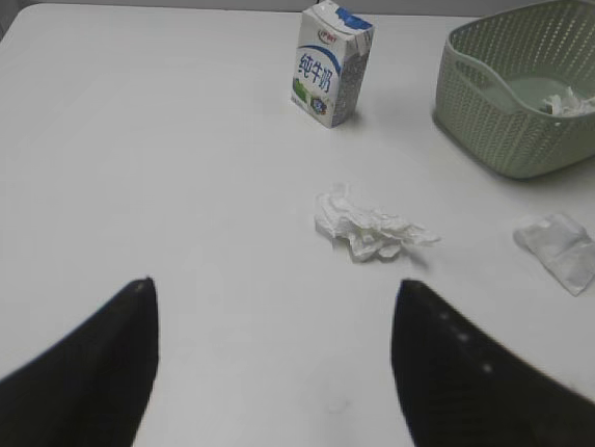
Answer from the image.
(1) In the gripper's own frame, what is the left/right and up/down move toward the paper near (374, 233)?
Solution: 8.2 centimetres right; 10.6 centimetres down
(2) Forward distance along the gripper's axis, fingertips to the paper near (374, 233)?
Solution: 25.2 centimetres
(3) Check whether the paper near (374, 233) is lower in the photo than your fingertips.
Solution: no
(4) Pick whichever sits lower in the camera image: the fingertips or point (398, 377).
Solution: point (398, 377)
